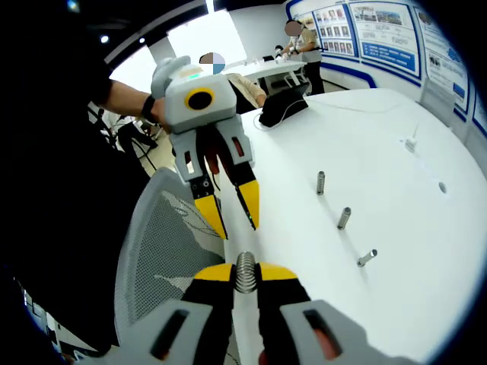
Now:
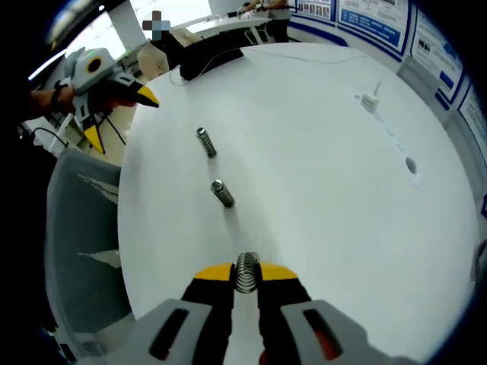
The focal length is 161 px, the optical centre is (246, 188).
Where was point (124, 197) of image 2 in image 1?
[231, 225]
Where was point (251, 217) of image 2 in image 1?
[356, 235]
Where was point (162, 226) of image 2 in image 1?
[285, 249]
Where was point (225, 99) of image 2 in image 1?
[312, 147]
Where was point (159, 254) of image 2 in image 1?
hidden
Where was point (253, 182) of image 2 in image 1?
[353, 211]
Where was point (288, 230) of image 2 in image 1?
[378, 241]
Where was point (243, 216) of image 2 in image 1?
[351, 234]
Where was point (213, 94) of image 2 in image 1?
[300, 142]
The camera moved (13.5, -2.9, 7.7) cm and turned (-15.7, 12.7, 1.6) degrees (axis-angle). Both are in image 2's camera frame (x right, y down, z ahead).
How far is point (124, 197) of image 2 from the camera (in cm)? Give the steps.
Same point in image 1: (231, 225)
Lens distortion: too large to triangulate
Depth by eye ≈ 24.8 cm
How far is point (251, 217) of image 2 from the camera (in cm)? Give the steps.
Same point in image 1: (356, 235)
Lens distortion: too large to triangulate
Depth by eye ≈ 20.6 cm
